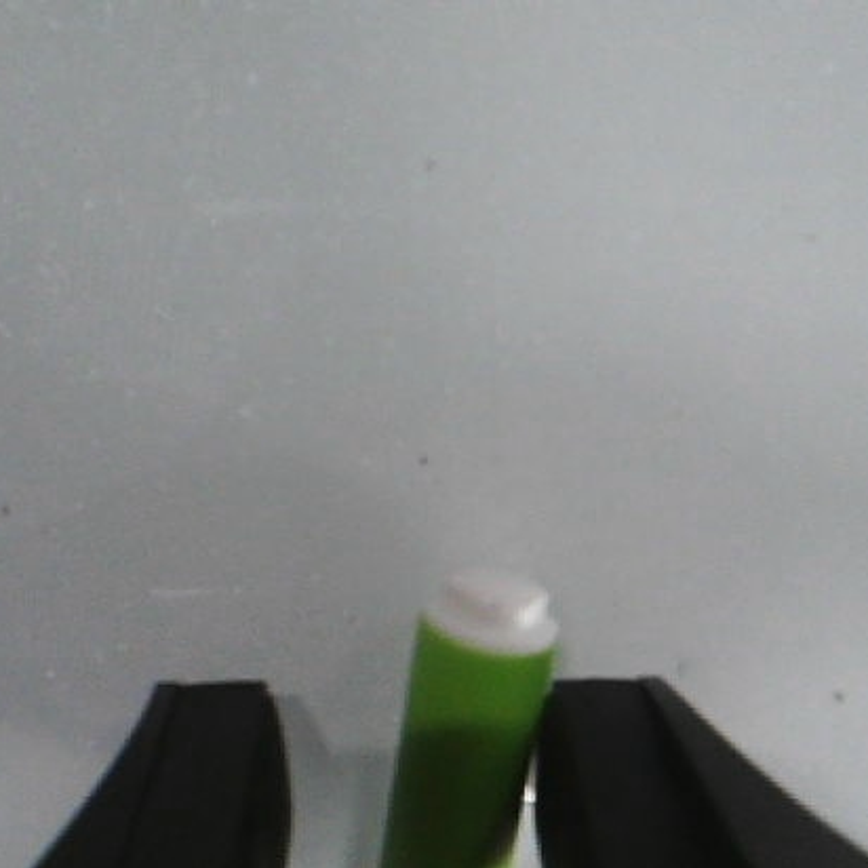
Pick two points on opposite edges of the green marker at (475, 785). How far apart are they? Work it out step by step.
True size ≈ 1.3 cm
Edges: (397, 770), (521, 794)
Apparent size = √((521 − 397)² + (794 − 770)²) = 126 px
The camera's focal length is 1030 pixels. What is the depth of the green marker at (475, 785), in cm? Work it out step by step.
Depth = focal length × true size / apparent size = 1030 × 1.3 / 126 = 10.6 cm
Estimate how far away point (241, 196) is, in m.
0.11
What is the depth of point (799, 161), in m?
0.11
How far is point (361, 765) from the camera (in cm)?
12.4
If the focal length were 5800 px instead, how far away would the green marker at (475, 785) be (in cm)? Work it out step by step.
Depth = focal length × true size / apparent size = 5800 × 1.3 / 126 = 59.8 cm
